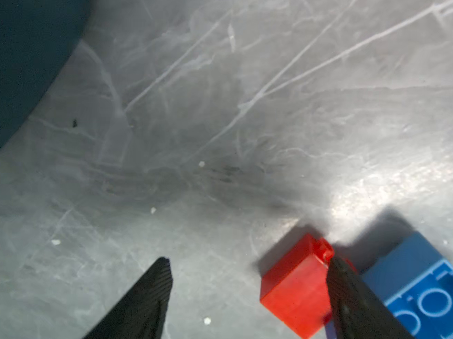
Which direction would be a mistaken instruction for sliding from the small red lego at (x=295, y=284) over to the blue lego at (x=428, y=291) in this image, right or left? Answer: left
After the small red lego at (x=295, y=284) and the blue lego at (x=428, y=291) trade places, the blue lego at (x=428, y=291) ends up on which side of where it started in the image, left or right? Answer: left
